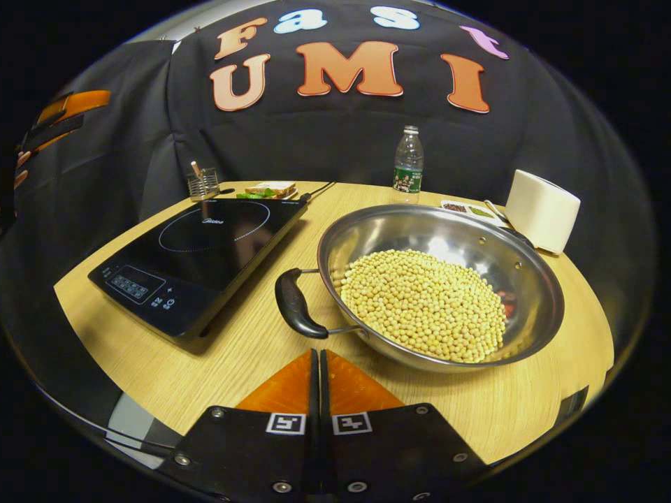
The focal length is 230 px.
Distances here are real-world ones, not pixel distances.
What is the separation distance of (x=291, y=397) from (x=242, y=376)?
11.0cm

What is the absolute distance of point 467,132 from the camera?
532 mm

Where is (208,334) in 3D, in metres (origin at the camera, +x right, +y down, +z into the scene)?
(-0.135, 0.101, 0.196)

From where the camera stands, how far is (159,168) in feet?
2.358

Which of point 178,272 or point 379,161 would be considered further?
point 379,161

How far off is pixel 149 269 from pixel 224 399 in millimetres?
197

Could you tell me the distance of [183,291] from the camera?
0.181 metres

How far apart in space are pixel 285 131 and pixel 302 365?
31.31 inches

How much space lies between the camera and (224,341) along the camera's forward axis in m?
0.190

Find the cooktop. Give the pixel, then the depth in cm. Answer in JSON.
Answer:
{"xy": [204, 258], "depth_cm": 23.1}

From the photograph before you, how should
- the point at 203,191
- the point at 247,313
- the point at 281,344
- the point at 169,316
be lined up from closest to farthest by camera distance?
the point at 169,316, the point at 281,344, the point at 247,313, the point at 203,191

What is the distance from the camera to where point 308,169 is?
2.422 ft

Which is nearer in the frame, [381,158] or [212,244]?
[212,244]

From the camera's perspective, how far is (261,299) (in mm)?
249

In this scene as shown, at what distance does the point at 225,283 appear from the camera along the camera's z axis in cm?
19.8

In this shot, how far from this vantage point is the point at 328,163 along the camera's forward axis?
2.334ft

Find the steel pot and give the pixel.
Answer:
(531, 279)

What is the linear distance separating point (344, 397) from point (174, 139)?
1.125 meters

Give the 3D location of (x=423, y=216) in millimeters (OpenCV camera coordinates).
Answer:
(136, -61, 323)
